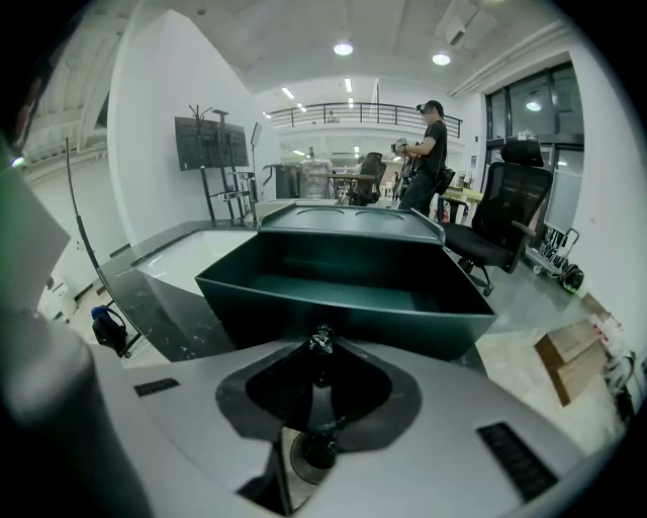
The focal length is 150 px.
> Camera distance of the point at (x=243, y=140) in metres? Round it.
Roughly 1.8m
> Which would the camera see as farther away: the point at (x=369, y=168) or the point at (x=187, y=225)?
The point at (x=369, y=168)
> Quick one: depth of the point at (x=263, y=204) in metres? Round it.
Roughly 0.4m
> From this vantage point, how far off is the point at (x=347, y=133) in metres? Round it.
Roughly 4.1m
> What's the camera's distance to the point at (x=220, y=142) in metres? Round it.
Roughly 1.5m
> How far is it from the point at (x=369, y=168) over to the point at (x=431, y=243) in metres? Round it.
Roughly 2.5m
